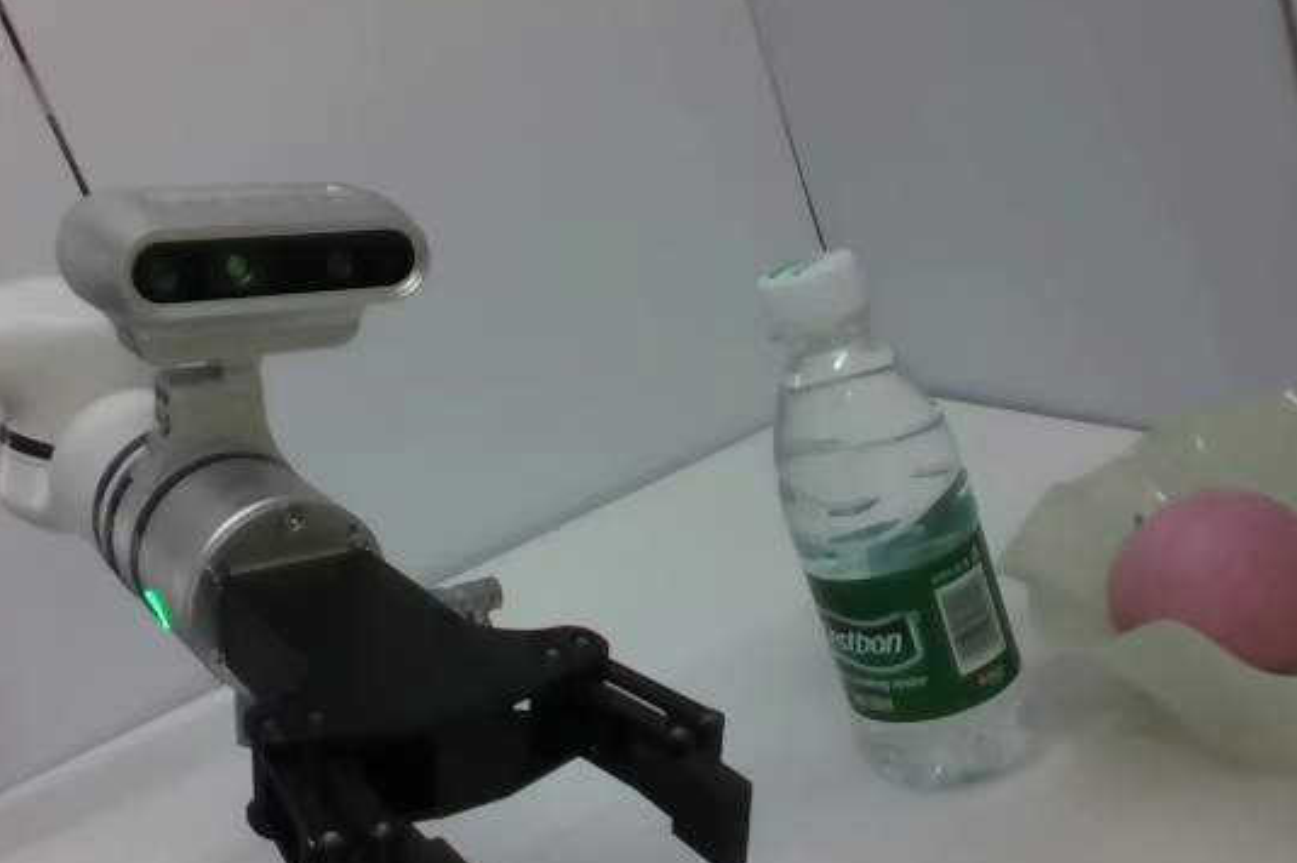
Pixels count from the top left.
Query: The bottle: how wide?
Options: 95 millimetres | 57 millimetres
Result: 57 millimetres
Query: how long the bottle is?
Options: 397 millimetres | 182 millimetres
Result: 182 millimetres
